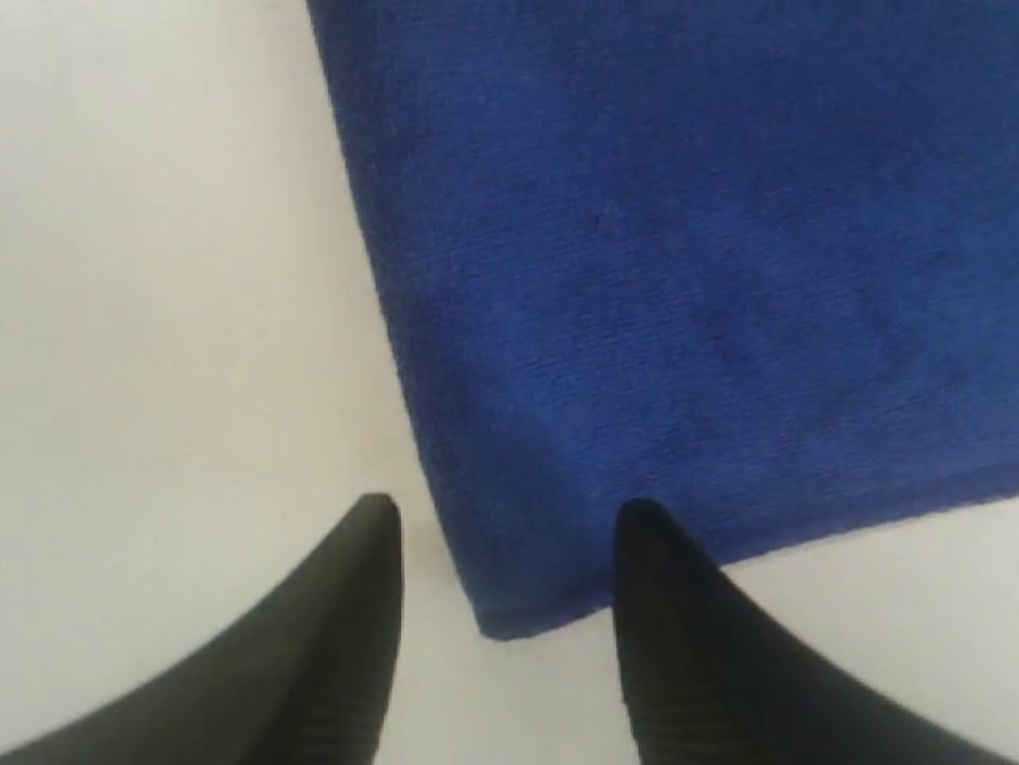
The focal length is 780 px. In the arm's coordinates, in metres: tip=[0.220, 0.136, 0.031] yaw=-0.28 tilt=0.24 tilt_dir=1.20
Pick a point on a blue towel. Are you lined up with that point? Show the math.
Blue towel: pixel (694, 243)
Spot straight below the gripper: (501, 524)
Offset right in the picture ≈ 0.033 m
Offset up in the picture ≈ 0.048 m
Picture right, in the arm's axes = (cos(yaw), sin(yaw)) = (cos(-0.28), sin(-0.28)) = (0.961, -0.276)
Picture up, in the arm's axes = (-sin(yaw), cos(yaw)) = (0.276, 0.961)
Move = offset right × picture right + offset up × picture up = 0.033 × (0.961, -0.276) + 0.048 × (0.276, 0.961) = (0.045, 0.037) m
Target = tip + move = (0.220, 0.136) + (0.045, 0.037) = (0.265, 0.173) m
Length of the move = √(0.045² + 0.037²) = 0.058 m
Lined up (within 0.02 m)? 0.058 ≥ 0.02, so no
